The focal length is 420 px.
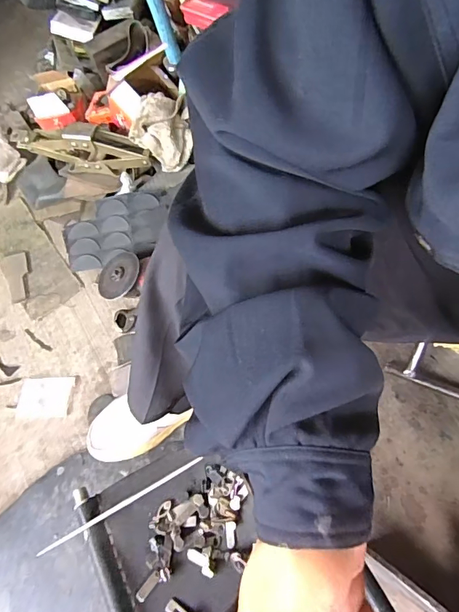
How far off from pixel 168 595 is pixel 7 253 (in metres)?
0.79

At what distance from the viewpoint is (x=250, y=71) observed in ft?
0.69

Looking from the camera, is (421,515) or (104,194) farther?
(104,194)

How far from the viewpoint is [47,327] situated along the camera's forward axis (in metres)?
0.87

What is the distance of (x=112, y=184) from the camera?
0.92 metres

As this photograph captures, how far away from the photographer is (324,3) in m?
0.16

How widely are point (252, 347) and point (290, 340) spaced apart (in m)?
0.02

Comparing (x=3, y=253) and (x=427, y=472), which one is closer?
(x=427, y=472)

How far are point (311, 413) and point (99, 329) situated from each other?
69.1 centimetres

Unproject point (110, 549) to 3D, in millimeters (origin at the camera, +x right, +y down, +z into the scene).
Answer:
(-117, 247, 459)

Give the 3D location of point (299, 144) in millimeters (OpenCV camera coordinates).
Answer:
(39, -88, 217)

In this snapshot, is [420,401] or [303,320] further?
[420,401]

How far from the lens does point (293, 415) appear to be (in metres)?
0.21

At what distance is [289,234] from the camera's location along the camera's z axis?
23.1 cm

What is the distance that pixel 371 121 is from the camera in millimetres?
195

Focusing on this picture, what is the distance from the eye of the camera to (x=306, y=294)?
221mm

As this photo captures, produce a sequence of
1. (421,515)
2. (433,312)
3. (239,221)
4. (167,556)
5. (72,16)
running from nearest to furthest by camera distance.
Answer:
(239,221), (433,312), (167,556), (421,515), (72,16)

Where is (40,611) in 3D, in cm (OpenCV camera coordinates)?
(-25.7, 42.6, 64.7)

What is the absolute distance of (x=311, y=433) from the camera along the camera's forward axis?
0.21m

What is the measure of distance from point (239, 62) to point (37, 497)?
737mm

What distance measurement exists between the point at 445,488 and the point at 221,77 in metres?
0.63

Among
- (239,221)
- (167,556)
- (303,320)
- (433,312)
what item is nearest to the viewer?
(303,320)

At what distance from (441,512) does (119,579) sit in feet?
1.45
